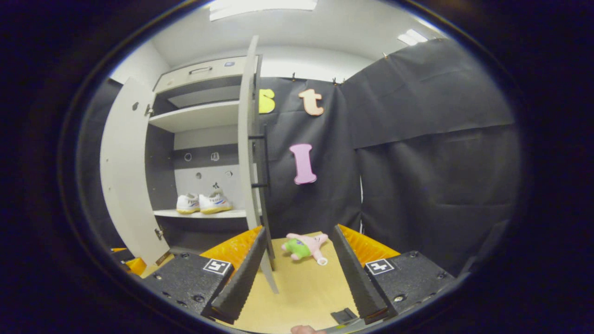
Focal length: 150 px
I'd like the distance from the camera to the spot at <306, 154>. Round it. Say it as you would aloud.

One hundred one centimetres

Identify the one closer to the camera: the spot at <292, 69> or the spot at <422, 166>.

The spot at <422, 166>

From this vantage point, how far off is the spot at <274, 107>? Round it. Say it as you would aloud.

One hundred centimetres

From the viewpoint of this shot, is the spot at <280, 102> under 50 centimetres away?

Nope

